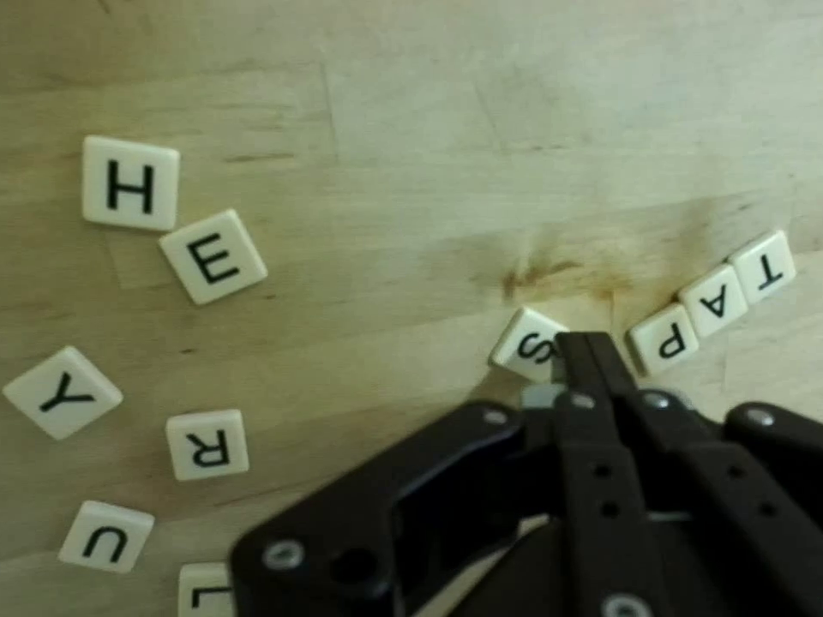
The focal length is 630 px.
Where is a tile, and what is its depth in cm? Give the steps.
Position in the image: (62, 392)
Edges: (27, 416), (99, 371)
Size in pixels = sqrt((99 - 27)**2 + (416 - 371)**2) = 85 px
Physical size ~ 2.0 cm
Depth = focal length * physical size / size in pixels = 630 * 2.0 / 85 = 14.8 cm
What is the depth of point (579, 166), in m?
0.17
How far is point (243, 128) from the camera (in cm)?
14.6
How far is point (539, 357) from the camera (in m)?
0.19
